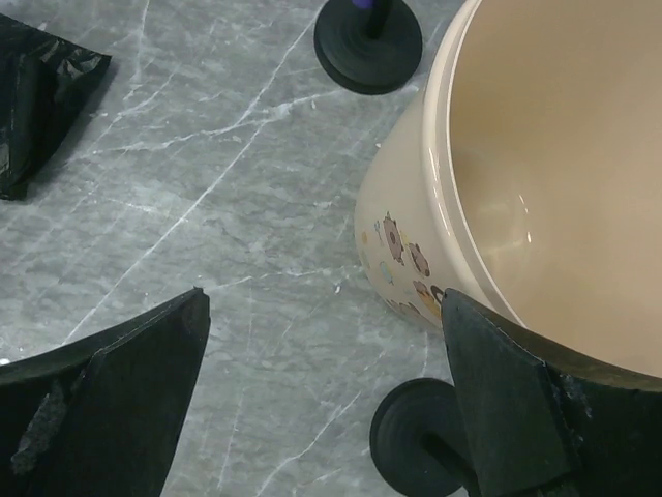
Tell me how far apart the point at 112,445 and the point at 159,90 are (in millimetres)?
377

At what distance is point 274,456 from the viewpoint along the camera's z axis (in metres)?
0.370

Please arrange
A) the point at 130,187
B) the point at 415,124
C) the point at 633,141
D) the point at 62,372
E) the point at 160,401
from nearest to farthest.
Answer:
the point at 62,372 < the point at 160,401 < the point at 415,124 < the point at 633,141 < the point at 130,187

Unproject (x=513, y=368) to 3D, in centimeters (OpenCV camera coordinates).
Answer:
(3.8, 2.6, 8.7)

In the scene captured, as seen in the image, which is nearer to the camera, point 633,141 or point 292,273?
point 633,141

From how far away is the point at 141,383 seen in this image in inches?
3.85

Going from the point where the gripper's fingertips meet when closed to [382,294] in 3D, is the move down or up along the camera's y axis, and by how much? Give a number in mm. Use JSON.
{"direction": "down", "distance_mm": 24}

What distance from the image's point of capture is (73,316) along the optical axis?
0.353 meters

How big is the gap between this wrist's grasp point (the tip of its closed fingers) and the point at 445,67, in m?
0.110

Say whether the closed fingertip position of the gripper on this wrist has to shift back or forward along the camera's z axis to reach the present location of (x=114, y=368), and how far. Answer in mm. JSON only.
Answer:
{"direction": "back", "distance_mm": 63}

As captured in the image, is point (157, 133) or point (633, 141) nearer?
point (633, 141)

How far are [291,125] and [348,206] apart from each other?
9.9 centimetres

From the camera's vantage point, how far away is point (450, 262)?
0.573 feet

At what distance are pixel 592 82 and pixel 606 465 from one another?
297mm

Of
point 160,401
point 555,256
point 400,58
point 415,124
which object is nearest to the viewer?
point 160,401

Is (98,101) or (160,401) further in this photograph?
(98,101)

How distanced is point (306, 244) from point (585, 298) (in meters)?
0.240

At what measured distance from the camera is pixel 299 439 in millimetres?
375

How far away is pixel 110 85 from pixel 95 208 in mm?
118

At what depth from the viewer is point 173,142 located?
384mm

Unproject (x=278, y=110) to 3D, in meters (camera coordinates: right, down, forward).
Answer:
(-0.060, -0.136, 0.405)

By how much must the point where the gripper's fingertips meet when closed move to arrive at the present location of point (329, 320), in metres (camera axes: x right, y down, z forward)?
(-0.004, 0.053, 0.243)

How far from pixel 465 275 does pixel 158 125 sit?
334 mm

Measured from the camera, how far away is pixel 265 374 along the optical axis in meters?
0.376

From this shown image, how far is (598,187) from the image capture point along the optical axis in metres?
0.326

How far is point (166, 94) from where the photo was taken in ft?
1.271

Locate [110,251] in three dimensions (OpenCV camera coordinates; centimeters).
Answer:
(-20.6, 0.4, 36.4)
